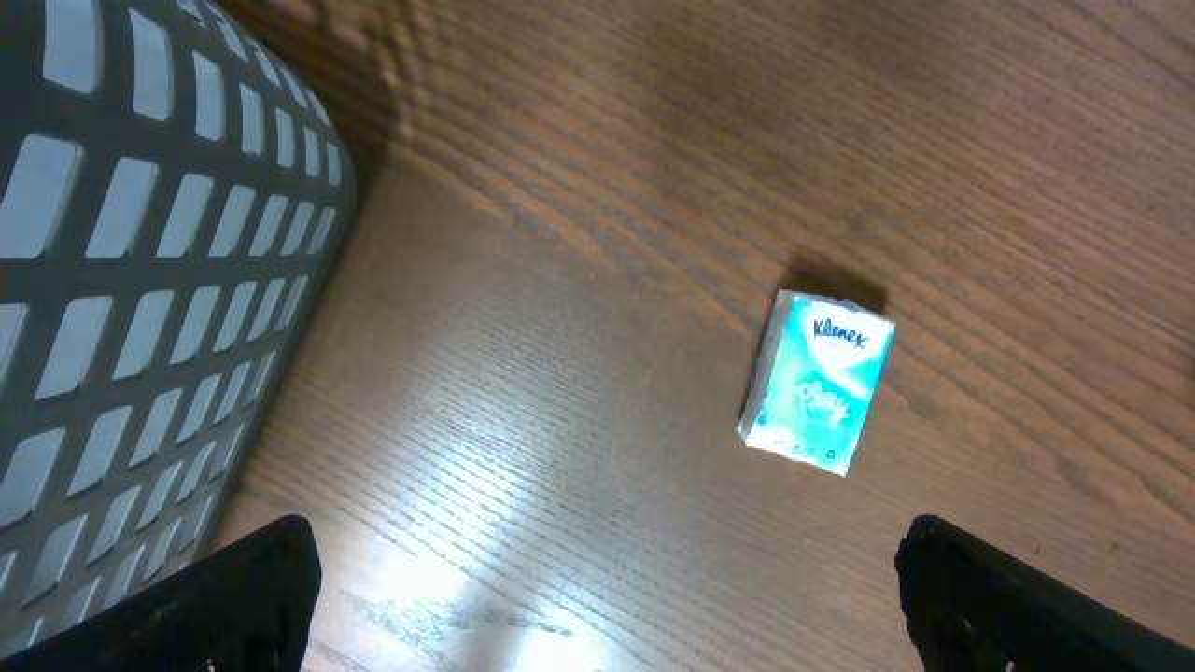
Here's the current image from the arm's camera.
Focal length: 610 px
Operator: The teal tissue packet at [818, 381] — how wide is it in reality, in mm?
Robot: about 56 mm
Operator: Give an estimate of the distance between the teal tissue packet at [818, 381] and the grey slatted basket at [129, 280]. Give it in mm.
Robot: about 252 mm
